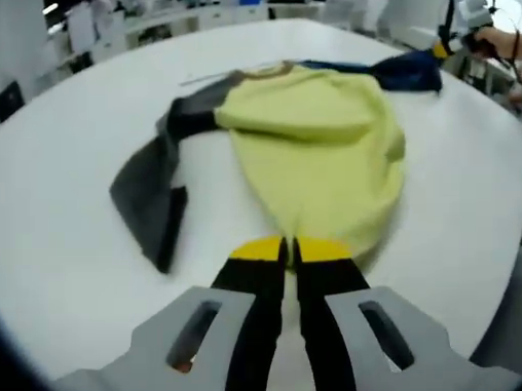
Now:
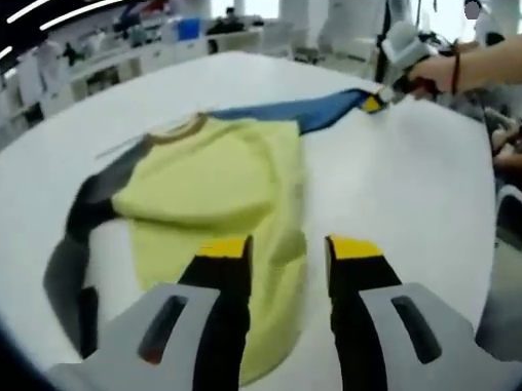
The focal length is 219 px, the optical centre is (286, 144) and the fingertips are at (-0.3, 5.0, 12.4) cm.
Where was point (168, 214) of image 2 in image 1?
[274, 126]
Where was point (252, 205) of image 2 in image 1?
[355, 124]
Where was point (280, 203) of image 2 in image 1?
[379, 124]
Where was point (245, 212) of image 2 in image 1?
[349, 129]
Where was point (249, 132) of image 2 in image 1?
[335, 79]
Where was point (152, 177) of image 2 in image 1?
[249, 101]
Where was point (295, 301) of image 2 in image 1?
[398, 197]
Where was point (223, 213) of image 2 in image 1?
[329, 129]
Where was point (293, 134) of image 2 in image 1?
[375, 85]
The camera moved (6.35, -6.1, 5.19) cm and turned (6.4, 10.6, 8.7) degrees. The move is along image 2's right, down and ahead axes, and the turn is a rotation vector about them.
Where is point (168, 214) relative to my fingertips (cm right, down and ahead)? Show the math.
Same point in image 1: (274, 126)
Lens distortion: too large to triangulate
Depth by eye ≈ 19.4 cm
Right of the camera ≈ -12.3 cm
Down from the camera ≈ 7.3 cm
From the fingertips = (right, down, depth) − fingertips = (-12.3, 7.3, 19.4) − (-0.3, 5.0, 12.4) = (-12.0, 2.3, 7.0) cm
Between the fingers? no
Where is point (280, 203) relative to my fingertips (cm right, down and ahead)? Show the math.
Same point in image 1: (379, 124)
Lens distortion: small
With the camera's turn undone = (379, 124) rotated by (-6.4, -10.6, -8.7) degrees = (332, 139)
Parallax in y = 139 − 203 = -64 px
Pixels from centre = 139 − 144 = -5 px
Depth = (focal length × move down − pixels from centre × move ahead) ÷ parallax = (219 × (-6.1) − (-5) × 5.19) ÷ (-64) = (-1335.9 − (-25.95)) ÷ (-64) = -1309.95 ÷ (-64) = 20.5 cm
Right of the camera ≈ -0.6 cm
Down from the camera ≈ 5.7 cm
From the fingertips = (right, down, depth) − fingertips = (-0.6, 5.7, 20.5) − (-0.3, 5.0, 12.4) = (-0.3, 0.7, 8.1) cm
Between the fingers? no
